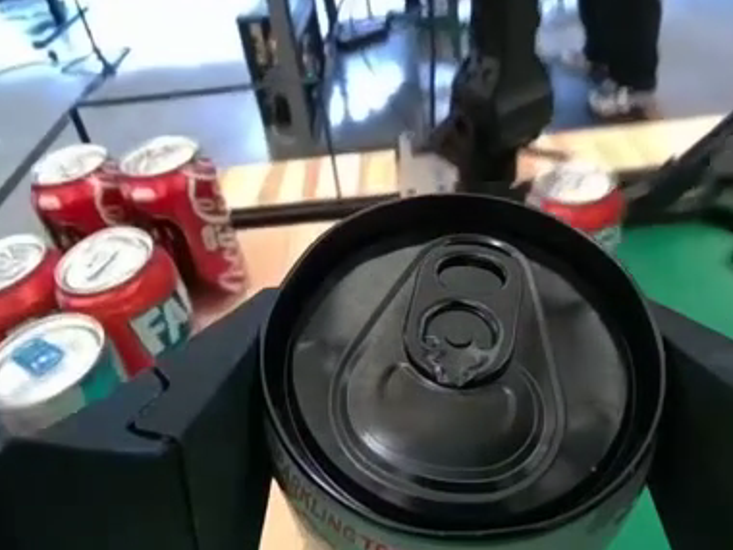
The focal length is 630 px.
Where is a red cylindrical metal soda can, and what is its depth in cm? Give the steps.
Pixel: (74, 192)
Opposite edges: (35, 211), (116, 174)
Apparent span = √((116 − 35)² + (211 − 174)²) = 89 px
Physical span ≈ 5.5 cm
Distance = focal length × physical span ÷ apparent span = 630 × 5.5 ÷ 89 = 38.9 cm
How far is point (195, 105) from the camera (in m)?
2.623
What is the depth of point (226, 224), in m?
0.447
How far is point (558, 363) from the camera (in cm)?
8.6
